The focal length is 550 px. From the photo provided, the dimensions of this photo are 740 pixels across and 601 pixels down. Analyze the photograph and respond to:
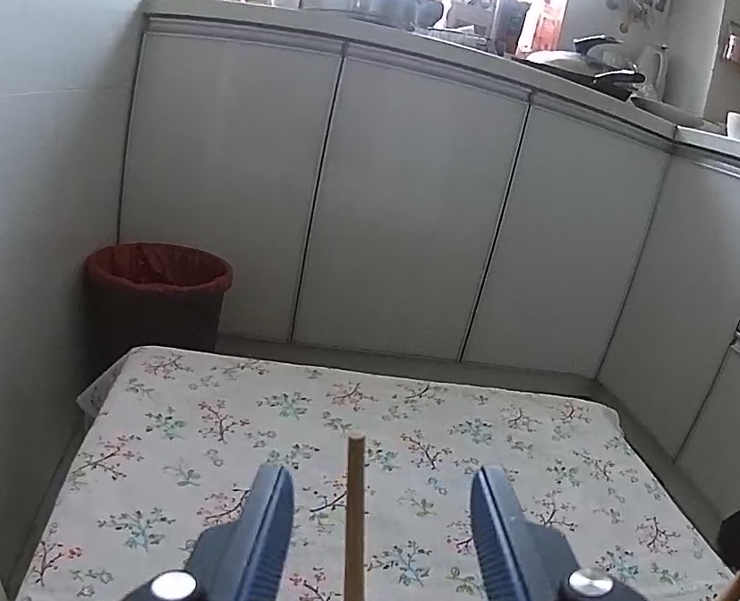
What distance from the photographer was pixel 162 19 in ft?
2.96

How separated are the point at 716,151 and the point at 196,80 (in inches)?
42.89

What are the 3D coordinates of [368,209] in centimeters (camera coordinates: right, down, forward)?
(-0.4, -18.5, 111.0)

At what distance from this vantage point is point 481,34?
1.48 meters

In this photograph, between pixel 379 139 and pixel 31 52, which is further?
pixel 379 139

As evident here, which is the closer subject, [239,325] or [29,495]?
[29,495]

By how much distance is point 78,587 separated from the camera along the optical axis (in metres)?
0.29

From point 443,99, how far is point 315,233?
0.38 m

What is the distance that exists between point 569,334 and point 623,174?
0.41 m

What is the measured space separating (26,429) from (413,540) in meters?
0.55

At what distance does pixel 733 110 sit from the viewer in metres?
1.35

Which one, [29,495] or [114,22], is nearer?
[29,495]

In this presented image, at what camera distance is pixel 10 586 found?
0.52 meters

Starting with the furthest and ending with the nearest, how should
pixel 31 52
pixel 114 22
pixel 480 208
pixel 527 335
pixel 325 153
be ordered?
pixel 527 335 → pixel 480 208 → pixel 325 153 → pixel 114 22 → pixel 31 52

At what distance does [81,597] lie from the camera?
0.922 feet

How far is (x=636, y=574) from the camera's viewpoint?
1.316ft

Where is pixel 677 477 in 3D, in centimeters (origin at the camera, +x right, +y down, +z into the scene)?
(66.8, 37.2, 101.4)

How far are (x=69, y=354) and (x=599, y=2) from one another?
5.846 ft

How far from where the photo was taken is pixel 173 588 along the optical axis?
74 millimetres

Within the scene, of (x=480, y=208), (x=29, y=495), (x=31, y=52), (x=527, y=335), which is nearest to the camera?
(x=31, y=52)

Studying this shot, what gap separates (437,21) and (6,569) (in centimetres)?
169.2

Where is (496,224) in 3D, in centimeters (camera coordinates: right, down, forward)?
(27.1, -16.8, 116.5)

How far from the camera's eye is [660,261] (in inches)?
46.15
